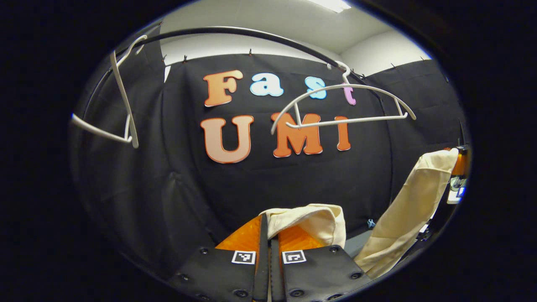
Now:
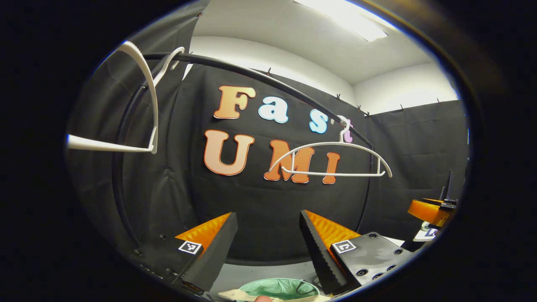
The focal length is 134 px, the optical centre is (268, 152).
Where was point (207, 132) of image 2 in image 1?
[202, 123]
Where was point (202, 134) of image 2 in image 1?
[198, 127]
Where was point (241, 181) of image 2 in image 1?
[251, 166]
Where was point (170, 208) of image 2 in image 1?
[186, 211]
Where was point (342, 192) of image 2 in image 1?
[360, 157]
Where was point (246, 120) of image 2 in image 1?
[240, 101]
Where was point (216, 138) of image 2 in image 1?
[213, 126]
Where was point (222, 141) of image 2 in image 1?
[220, 127]
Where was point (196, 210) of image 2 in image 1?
[214, 209]
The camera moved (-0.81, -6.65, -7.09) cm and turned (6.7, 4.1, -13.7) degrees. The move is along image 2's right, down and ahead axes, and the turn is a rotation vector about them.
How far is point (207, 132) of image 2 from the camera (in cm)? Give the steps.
Same point in image 1: (202, 123)
Lens distortion: too large to triangulate
Depth by eye ~ 80.8 cm
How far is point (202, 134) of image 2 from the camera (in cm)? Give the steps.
Same point in image 1: (198, 127)
Lens distortion: too large to triangulate
Depth by eye ~ 80.6 cm
